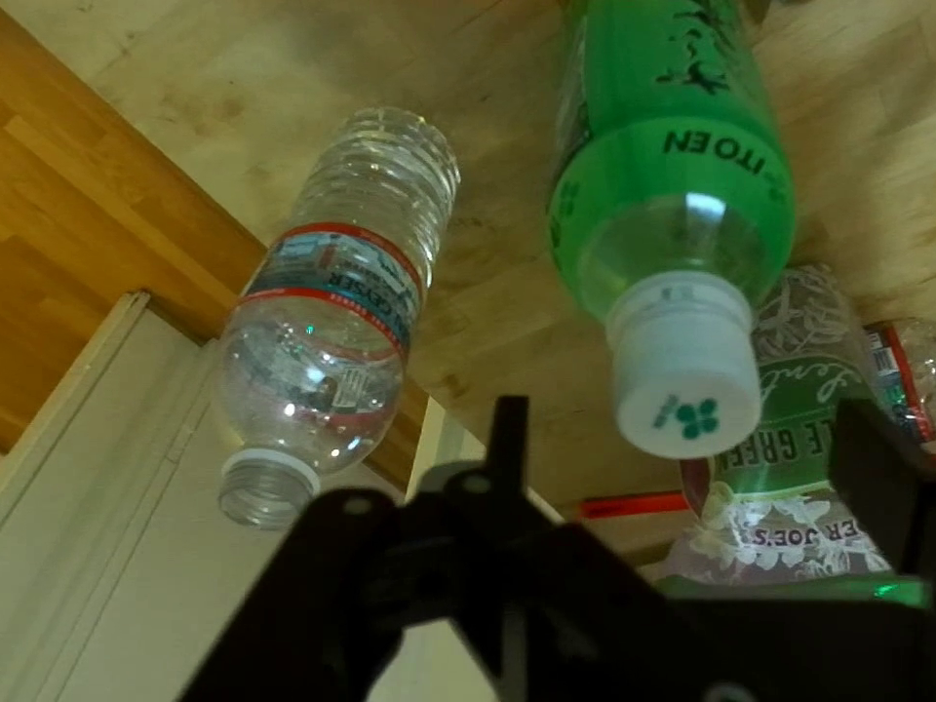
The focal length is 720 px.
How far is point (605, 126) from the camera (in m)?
0.176
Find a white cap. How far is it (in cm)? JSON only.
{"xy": [688, 381], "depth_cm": 13.6}
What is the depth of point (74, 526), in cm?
141.1
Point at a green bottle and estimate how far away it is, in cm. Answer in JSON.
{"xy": [672, 196], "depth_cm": 16.0}
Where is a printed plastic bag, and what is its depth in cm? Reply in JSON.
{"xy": [796, 458], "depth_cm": 28.1}
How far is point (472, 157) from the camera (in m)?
0.342
